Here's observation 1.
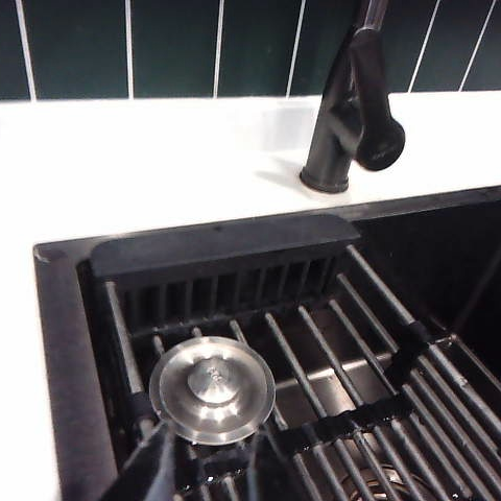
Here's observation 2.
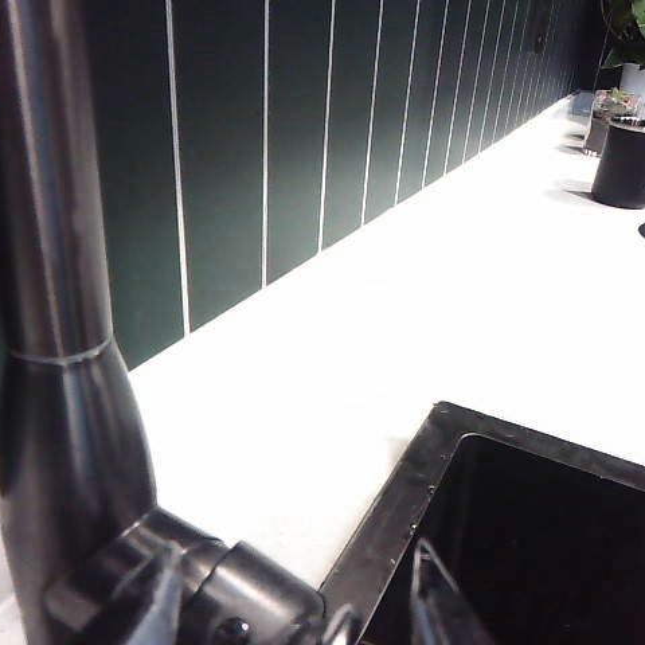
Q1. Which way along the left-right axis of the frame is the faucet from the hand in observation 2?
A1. left

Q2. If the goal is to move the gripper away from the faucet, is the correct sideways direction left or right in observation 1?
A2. left

